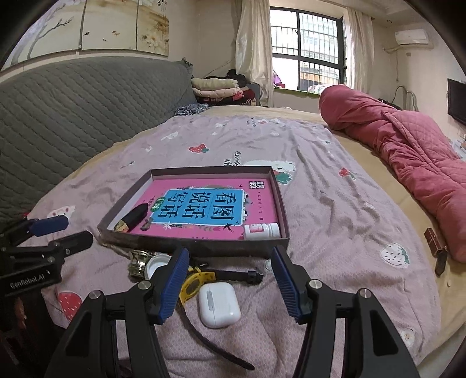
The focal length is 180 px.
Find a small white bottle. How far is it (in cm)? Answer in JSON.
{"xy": [261, 231], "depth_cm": 23.0}
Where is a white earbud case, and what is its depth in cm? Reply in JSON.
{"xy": [219, 305], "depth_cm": 17.2}
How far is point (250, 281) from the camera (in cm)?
20.5
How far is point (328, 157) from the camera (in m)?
0.513
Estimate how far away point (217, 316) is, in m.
0.161
